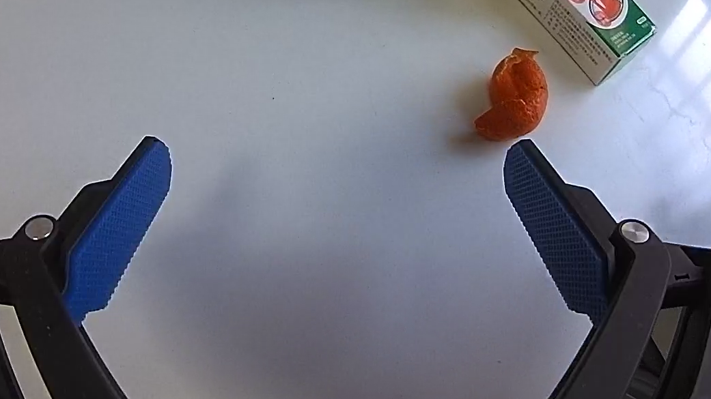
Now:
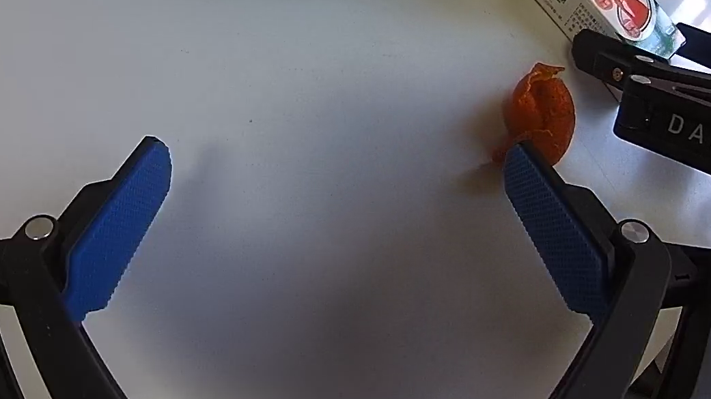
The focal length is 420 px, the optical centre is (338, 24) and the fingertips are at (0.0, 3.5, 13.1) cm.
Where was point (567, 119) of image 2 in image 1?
[540, 92]
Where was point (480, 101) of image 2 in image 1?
[467, 84]
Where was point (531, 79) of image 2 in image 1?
[509, 61]
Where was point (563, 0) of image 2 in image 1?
out of view
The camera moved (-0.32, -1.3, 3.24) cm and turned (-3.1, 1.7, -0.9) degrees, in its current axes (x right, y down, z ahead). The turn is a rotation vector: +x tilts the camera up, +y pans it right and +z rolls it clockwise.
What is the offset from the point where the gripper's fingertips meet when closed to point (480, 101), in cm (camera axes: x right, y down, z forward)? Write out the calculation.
Same point in image 1: (467, 84)
Lens distortion: small
Corrected for the turn = (467, 84) rotated by (3.1, -1.7, 0.9) degrees = (452, 62)
Disparity in y = 62 - 101 = -39 px
Pixels from centre = 62 - 24 = 38 px
Depth = (focal length · move down - pixels from centre · move ahead) / disparity = (420 · (-1.3) - 38 · 3.24) / (-39) = (-546 - 123.12) / (-39) = -669.12 / (-39) = 17.2 cm
Right of the camera ≈ 6.2 cm
Down from the camera ≈ 3.3 cm
From the fingertips = (right, down, depth) - fingertips = (6.2, 3.3, 17.2) - (0.0, 3.5, 13.1) = (6.2, -0.2, 4.1) cm
Would closing now pinch that exact spot? no
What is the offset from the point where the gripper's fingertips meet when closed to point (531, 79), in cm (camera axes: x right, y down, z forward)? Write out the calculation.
Same point in image 1: (509, 61)
Lens distortion: noticeable, but triangulation still works here
Corrected for the turn = (509, 61) rotated by (3.1, -1.7, 0.9) degrees = (494, 40)
Disparity in y = 40 - 79 = -39 px
Pixels from centre = 40 - 24 = 16 px
Depth = (focal length · move down - pixels from centre · move ahead) / disparity = (420 · (-1.3) - 16 · 3.24) / (-39) = (-546 - 51.84) / (-39) = -597.84 / (-39) = 15.3 cm
Right of the camera ≈ 7.7 cm
Down from the camera ≈ 2.2 cm
From the fingertips = (right, down, depth) - fingertips = (7.7, 2.2, 15.3) - (0.0, 3.5, 13.1) = (7.7, -1.3, 2.2) cm
Would closing now pinch that exact spot? no
